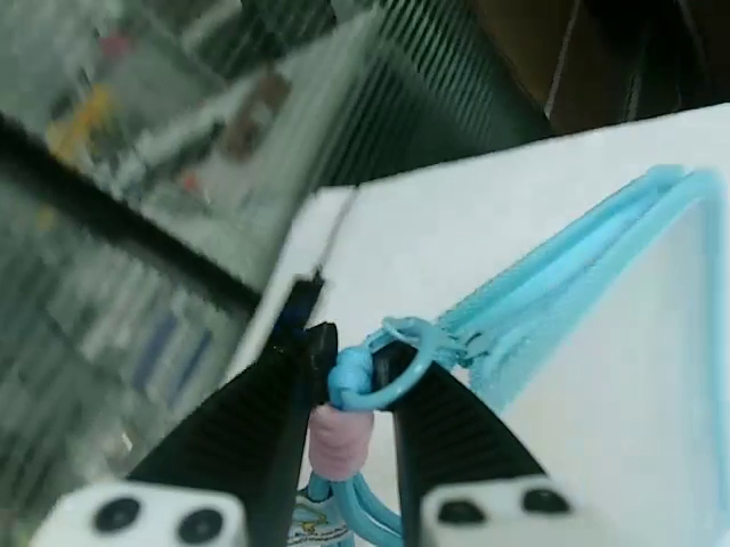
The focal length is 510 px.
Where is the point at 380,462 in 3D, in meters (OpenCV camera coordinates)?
(0.005, 0.164, 0.447)

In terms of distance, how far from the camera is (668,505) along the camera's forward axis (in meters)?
0.299

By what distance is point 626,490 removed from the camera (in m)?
0.318

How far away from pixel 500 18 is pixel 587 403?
4.195 ft

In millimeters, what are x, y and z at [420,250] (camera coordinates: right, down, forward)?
(50, -26, 568)

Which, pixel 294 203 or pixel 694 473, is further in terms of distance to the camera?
pixel 294 203

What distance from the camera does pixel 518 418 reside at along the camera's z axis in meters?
0.389

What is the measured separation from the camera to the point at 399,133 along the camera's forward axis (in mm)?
1096

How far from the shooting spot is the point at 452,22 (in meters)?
1.235

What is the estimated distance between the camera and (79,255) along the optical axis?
65.4cm

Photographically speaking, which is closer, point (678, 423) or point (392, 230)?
point (678, 423)

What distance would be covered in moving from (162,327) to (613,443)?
591 millimetres

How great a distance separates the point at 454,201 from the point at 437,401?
48.2cm

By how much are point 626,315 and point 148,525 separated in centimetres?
37.7

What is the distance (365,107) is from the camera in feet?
3.332

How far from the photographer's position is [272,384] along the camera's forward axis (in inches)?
4.44

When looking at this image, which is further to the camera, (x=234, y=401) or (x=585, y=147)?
(x=585, y=147)
